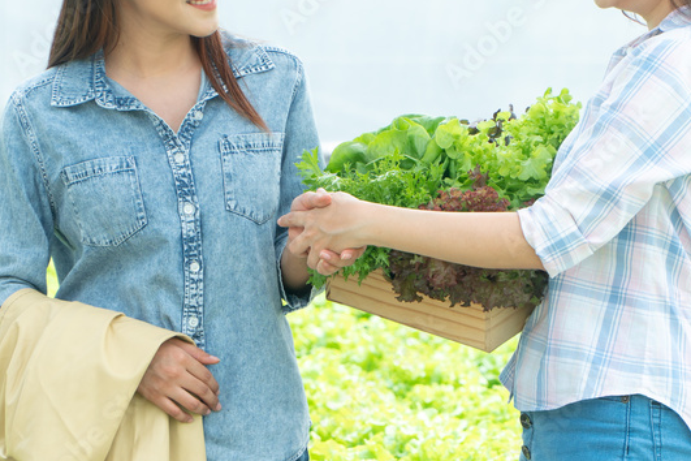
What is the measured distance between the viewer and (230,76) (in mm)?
4431

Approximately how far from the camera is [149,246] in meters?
4.20

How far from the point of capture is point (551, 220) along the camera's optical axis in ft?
11.8

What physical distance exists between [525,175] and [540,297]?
0.25m

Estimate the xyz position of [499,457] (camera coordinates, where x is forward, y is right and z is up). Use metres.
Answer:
(8.33, 0.53, -0.78)

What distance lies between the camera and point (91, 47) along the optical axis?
4373 millimetres

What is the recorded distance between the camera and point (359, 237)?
12.7 feet

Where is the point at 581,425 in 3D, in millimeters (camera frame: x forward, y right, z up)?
(3772, 369, -305)

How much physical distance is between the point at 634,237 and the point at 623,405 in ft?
0.87

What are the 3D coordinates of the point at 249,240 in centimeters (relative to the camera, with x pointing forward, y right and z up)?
(432, -17, -2)

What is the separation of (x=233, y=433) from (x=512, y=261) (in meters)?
0.74

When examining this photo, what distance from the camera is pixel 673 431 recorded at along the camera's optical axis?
12.3 feet

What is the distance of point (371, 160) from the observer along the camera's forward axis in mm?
4438

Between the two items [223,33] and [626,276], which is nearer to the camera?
[626,276]

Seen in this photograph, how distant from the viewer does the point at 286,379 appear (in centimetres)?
441

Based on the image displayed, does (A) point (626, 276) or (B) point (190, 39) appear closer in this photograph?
(A) point (626, 276)

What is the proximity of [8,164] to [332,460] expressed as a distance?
4321 mm

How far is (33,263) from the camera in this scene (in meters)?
4.23

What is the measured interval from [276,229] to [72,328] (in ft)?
2.00

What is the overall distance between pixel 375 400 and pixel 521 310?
564 cm
